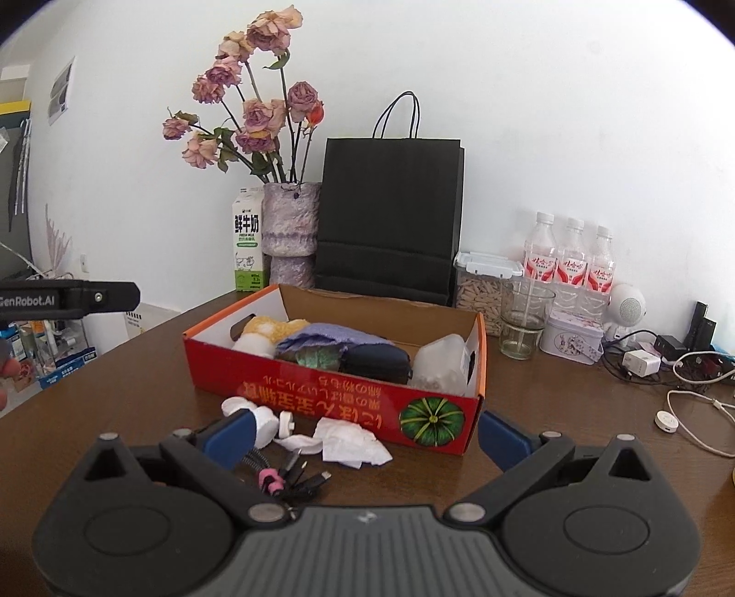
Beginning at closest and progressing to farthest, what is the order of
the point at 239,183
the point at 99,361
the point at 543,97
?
the point at 99,361 < the point at 543,97 < the point at 239,183

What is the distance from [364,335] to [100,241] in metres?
1.364

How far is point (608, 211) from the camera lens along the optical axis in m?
0.507

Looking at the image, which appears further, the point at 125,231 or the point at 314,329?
the point at 125,231

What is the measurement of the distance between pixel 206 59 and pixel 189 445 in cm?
108.4

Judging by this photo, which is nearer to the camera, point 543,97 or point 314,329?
point 314,329

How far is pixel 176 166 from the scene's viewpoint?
2.687 feet

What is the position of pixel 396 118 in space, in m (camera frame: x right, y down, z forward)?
(0.056, -0.426, 0.586)

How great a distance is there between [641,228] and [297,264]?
0.707 m

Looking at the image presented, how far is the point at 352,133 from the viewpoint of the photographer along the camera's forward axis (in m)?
0.629

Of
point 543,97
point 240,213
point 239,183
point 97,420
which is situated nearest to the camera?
point 97,420

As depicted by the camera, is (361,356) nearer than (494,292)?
Yes

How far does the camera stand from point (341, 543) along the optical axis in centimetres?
4.8

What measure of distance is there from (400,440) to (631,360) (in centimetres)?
45.2

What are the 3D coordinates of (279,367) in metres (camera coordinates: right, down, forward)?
(-0.086, 0.034, 0.321)

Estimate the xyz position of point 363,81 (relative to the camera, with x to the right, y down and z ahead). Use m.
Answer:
(-0.012, -0.526, 0.576)

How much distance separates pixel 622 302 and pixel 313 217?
24.11 inches

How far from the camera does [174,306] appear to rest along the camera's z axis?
1.016 metres

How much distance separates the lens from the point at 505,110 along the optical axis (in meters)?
0.511

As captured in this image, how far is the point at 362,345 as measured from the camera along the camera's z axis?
364mm

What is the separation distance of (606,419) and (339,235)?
0.529 meters

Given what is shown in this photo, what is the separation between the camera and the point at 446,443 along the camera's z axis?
303 mm

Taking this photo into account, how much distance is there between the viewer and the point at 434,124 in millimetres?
570
